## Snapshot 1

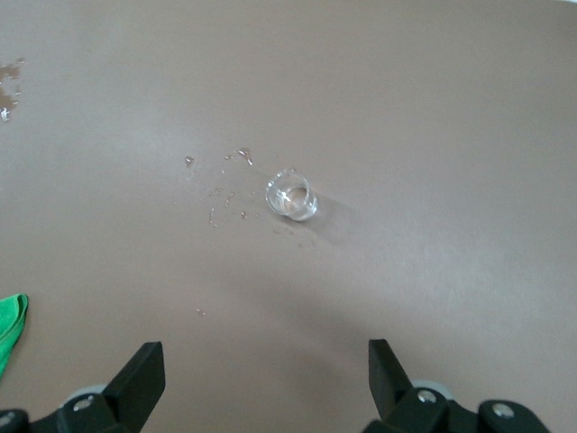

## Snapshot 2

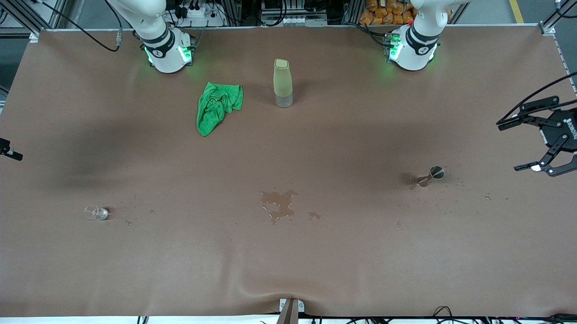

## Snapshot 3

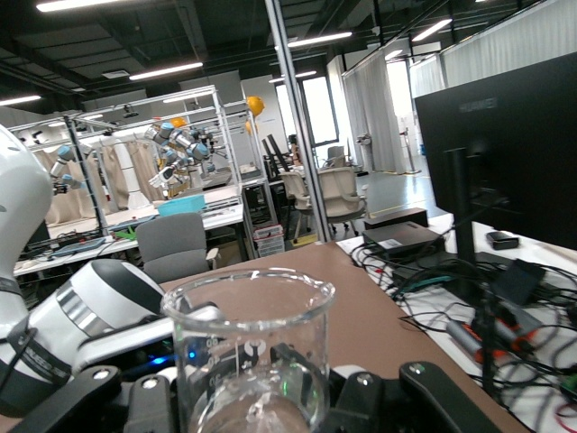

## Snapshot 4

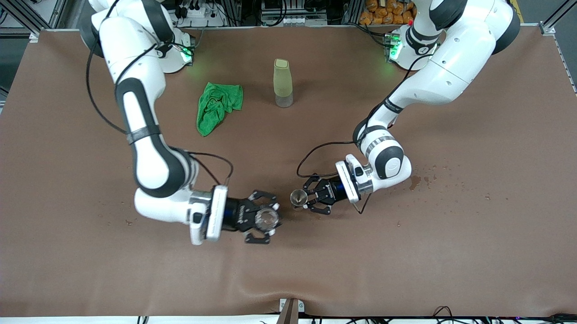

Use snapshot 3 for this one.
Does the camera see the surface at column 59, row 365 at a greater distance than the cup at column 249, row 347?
Yes.

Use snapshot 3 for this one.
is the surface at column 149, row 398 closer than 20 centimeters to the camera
Yes.

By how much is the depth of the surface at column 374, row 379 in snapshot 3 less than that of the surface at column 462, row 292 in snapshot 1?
26.2 centimeters.

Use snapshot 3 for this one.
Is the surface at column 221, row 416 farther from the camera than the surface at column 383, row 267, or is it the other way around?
The surface at column 383, row 267.

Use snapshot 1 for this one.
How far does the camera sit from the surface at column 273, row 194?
45.6 centimeters.

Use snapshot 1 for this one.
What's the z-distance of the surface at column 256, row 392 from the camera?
41.9 centimeters.

